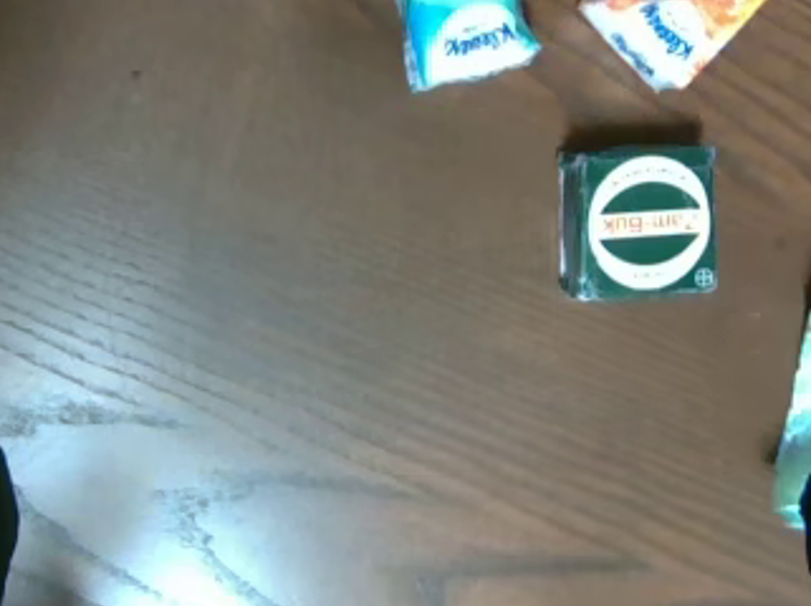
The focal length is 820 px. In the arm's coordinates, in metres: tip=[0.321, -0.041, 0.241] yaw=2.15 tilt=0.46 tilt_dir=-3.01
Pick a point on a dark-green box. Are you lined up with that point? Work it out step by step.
Dark-green box: at (635, 190)
Where the gripper would land: (275, 258)
Error right in the image ≈ 0.146 m
Error up in the image ≈ 0.029 m
Image right, in the arm's axes = (cos(yaw), sin(yaw)) = (cos(2.15), sin(2.15)) = (-0.547, 0.837)
Image up, in the arm's axes = (-sin(yaw), cos(yaw)) = (-0.837, -0.547)
Move = error right * image right + error up * image up = 0.146 * (-0.547, 0.837) + 0.029 * (-0.837, -0.547) = (-0.104, 0.106) m
Goal = tip + move = (0.321, -0.041) + (-0.104, 0.106) = (0.217, 0.065) m
Distance to move = sqrt((-0.104)^2 + 0.106^2) = 0.148 m
Lined up (within 0.02 m)? 0.148 >= 0.02, so no
